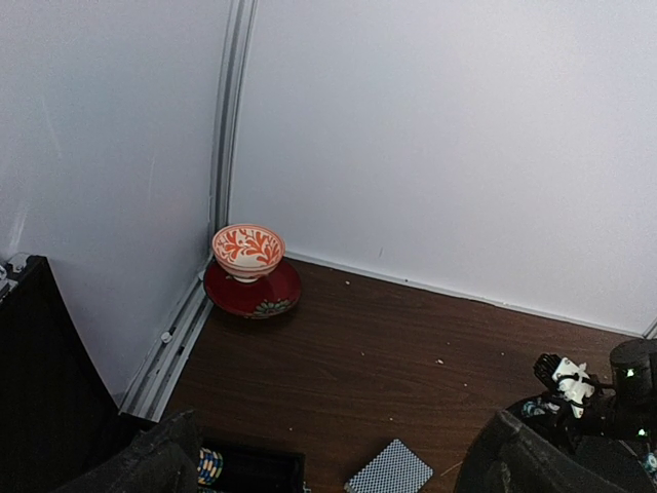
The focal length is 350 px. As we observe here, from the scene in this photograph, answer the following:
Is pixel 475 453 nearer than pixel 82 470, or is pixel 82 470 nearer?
pixel 82 470

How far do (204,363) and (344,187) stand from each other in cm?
36.1

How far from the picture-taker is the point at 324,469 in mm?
335

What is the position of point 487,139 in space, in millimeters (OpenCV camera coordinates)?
(249, -197, 517)

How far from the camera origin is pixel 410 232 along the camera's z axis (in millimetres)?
620

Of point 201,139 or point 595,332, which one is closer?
point 201,139

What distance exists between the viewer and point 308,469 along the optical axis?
33.1 cm

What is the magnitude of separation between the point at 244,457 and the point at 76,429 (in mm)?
169

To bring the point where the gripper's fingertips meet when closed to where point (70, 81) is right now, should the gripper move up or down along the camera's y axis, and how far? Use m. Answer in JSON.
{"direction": "up", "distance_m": 0.188}

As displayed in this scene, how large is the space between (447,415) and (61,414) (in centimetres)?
45.1

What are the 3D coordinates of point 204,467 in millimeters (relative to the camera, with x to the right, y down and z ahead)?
(-127, 202, 273)

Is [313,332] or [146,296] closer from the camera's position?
[146,296]

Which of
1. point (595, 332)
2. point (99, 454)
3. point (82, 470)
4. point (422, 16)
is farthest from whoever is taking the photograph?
point (595, 332)

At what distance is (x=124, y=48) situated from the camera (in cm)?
23.5

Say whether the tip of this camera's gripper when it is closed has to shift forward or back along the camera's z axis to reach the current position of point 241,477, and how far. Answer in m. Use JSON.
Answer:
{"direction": "forward", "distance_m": 0.189}

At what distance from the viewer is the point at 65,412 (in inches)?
8.23

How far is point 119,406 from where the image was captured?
347 mm

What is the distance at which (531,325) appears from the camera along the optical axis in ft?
2.08

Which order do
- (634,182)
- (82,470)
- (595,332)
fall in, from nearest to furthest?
1. (82,470)
2. (634,182)
3. (595,332)

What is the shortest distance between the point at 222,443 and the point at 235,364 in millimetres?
132

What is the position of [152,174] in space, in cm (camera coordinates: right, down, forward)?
(-21.9, -9.8, 36.2)

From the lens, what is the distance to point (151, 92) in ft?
1.01

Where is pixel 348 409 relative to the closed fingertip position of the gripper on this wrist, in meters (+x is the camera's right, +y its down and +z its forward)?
(0.013, 0.139, 0.315)

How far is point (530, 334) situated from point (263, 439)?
54.0 cm

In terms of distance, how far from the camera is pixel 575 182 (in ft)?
1.75

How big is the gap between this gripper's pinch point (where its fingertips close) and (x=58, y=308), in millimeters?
239

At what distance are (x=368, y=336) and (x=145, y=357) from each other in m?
0.33
